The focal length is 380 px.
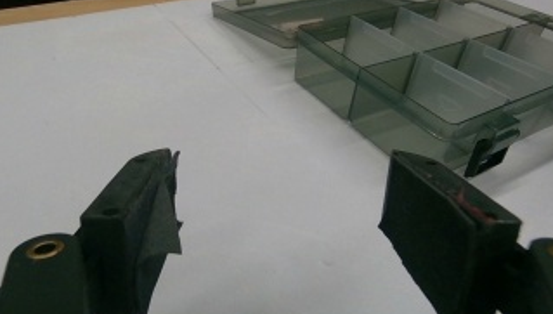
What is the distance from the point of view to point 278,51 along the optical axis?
483 mm

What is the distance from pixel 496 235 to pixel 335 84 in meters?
0.325

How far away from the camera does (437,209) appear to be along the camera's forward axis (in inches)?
3.29

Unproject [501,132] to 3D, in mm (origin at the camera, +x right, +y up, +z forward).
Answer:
(178, 19, 314)

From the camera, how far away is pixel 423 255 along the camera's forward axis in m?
0.089

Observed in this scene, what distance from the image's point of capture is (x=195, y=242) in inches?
9.75

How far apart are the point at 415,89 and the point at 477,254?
1.162 feet

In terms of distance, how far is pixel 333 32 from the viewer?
0.453m

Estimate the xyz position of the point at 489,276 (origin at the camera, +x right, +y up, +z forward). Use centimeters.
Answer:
(4.1, -2.3, 7.6)

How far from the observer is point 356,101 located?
1.205ft

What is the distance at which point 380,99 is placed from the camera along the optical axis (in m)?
0.340

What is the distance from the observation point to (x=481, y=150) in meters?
0.312
